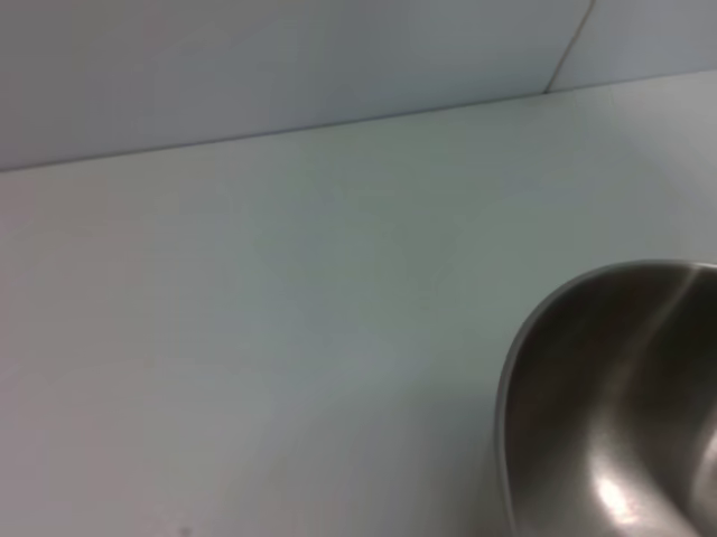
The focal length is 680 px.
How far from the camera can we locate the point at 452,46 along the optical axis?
1.438 ft

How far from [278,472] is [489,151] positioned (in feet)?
0.91

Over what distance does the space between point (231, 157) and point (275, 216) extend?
0.05 m

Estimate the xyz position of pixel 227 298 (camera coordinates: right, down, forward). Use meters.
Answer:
(-0.058, 0.013, 0.323)

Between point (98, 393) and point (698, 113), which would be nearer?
point (98, 393)

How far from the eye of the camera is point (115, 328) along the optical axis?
0.974 ft

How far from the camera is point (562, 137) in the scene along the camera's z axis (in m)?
0.50

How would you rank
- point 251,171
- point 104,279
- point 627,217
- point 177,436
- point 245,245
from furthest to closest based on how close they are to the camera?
point 627,217 → point 251,171 → point 245,245 → point 104,279 → point 177,436

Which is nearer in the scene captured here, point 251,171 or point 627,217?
point 251,171

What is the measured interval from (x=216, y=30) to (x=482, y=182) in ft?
0.61

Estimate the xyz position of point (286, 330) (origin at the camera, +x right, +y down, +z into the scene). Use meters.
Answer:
(-0.030, 0.028, 0.317)

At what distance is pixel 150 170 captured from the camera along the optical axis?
0.37 m

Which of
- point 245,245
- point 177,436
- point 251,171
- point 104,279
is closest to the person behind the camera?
point 177,436

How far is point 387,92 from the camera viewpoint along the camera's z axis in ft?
1.44

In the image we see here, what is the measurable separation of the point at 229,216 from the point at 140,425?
5.11 inches

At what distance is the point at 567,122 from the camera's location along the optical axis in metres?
0.51

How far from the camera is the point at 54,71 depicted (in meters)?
0.32

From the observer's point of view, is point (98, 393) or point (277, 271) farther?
point (277, 271)

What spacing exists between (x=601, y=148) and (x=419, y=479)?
1.047 ft

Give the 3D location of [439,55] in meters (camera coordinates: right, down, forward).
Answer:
(0.057, -0.139, 0.439)

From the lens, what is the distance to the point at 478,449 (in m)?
0.30

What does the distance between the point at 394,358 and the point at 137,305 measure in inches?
4.73

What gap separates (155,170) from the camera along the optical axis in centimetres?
37.2
